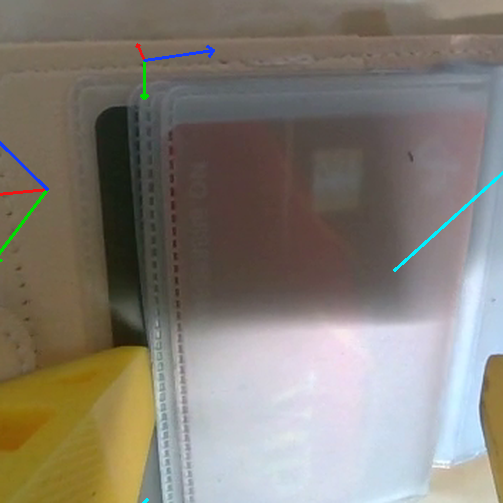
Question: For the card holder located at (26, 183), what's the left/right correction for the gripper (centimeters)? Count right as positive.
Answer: -4.4

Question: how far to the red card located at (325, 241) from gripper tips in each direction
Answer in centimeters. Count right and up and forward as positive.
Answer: (0.1, 1.9, 1.3)

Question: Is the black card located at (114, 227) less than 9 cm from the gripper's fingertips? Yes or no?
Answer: yes

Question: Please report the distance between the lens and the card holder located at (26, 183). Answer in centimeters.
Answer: 8.3

